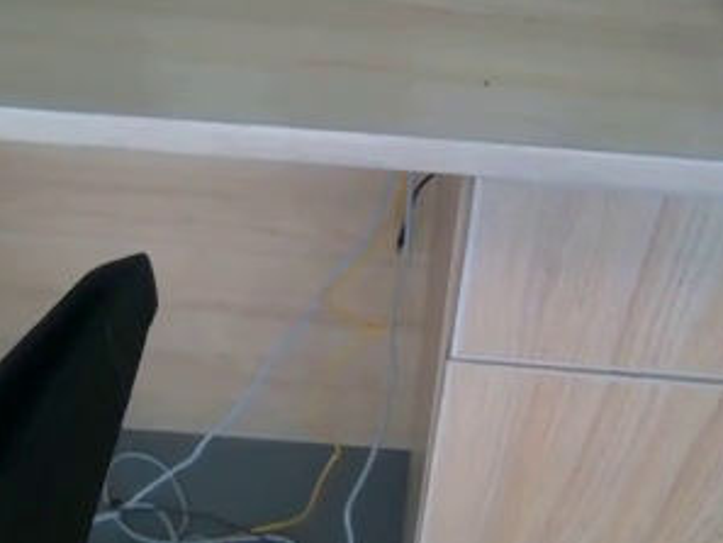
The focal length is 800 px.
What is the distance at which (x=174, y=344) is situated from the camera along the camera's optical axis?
46.75 inches

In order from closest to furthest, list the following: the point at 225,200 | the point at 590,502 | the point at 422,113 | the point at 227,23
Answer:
the point at 422,113 < the point at 227,23 < the point at 590,502 < the point at 225,200

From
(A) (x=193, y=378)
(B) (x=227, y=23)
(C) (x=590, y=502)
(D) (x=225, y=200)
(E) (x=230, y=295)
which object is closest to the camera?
(B) (x=227, y=23)

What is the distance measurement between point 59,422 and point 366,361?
1081mm

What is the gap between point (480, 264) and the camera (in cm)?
39.9

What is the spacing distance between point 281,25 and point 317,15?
0.023 meters

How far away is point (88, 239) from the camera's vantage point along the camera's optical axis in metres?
1.063

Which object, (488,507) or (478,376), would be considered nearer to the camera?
(478,376)

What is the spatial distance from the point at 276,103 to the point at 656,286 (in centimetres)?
20.7

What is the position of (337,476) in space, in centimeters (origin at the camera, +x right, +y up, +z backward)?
(-3.6, -32.7, -125.9)

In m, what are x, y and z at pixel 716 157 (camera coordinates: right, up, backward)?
(0.159, 0.051, -0.349)

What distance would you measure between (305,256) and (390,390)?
28.5cm

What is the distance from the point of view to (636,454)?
0.495 m

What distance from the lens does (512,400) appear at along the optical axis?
46.8 cm

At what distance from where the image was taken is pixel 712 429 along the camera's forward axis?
1.545 feet

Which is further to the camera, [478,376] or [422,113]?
[478,376]

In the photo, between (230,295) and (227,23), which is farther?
(230,295)

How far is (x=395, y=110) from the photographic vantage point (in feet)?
1.213

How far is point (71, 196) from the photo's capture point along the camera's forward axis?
1014 mm

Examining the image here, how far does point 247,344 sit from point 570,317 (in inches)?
31.80

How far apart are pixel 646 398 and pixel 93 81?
34.2 cm

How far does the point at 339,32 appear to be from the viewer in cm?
42.6

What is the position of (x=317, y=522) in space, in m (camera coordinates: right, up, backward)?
(-0.065, -0.384, -1.207)
